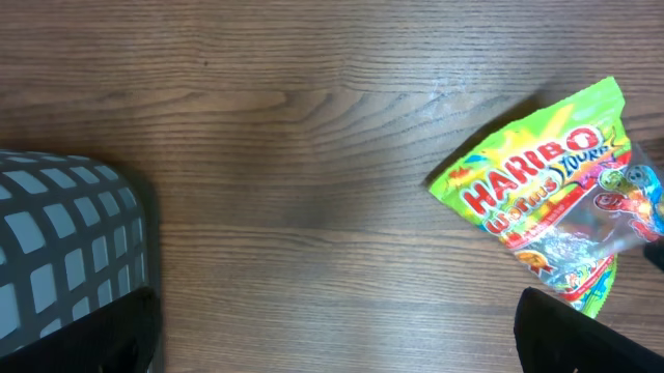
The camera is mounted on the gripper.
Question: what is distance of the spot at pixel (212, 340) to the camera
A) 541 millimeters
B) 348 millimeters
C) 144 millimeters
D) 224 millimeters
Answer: B) 348 millimeters

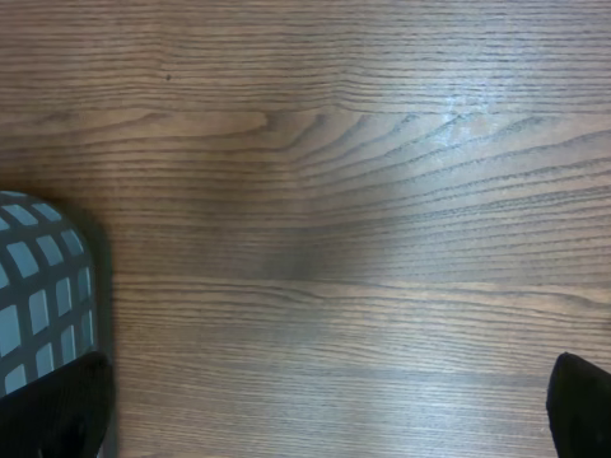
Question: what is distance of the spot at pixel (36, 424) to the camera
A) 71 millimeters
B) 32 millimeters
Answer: A) 71 millimeters

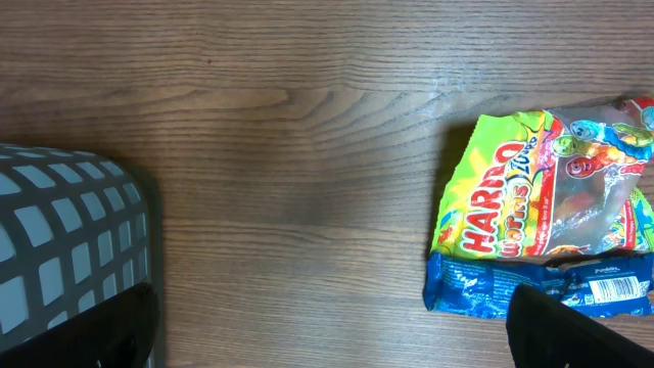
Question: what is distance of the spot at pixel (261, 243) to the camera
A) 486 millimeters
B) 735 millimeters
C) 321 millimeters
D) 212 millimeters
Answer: C) 321 millimeters

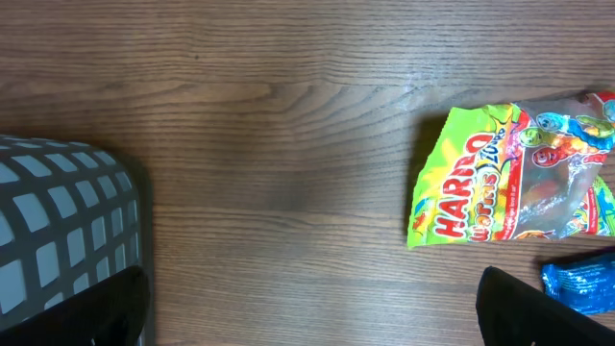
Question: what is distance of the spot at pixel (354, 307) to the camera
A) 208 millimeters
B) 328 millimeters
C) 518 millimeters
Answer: B) 328 millimeters

